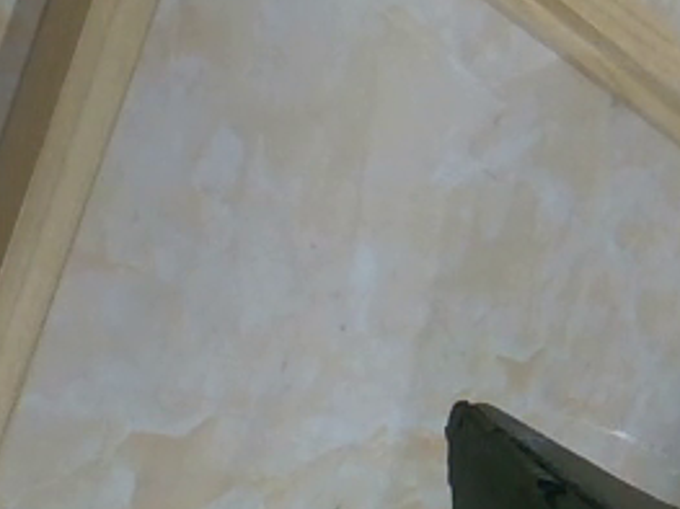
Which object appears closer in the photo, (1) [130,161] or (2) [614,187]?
(1) [130,161]

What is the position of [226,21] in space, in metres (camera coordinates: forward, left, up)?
(0.260, 0.027, 0.054)

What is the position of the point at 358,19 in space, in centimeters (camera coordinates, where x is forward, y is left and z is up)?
(29.2, -0.3, 6.0)

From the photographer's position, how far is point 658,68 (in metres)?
0.406

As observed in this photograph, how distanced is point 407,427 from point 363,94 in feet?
0.351

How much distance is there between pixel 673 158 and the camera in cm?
43.0

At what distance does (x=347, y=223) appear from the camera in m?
0.307

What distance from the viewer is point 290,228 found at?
29.1 cm

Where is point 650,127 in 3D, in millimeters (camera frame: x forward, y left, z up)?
(414, -104, 43)

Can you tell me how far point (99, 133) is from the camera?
238mm

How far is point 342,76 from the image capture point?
0.959ft

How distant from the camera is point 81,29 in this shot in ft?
0.732

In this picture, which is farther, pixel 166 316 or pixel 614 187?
pixel 614 187

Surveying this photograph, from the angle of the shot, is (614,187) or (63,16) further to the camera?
(614,187)

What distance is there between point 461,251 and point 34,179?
0.523 feet

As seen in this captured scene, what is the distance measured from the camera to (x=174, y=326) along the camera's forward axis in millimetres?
268

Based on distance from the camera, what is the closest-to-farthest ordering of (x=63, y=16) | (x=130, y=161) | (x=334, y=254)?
(x=63, y=16)
(x=130, y=161)
(x=334, y=254)

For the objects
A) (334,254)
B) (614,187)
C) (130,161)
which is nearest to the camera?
(130,161)

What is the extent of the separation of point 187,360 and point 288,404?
42 mm

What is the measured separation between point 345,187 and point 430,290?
0.054 meters

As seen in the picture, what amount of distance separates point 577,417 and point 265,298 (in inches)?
6.89

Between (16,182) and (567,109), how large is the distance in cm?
20.5

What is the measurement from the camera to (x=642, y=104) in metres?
0.406
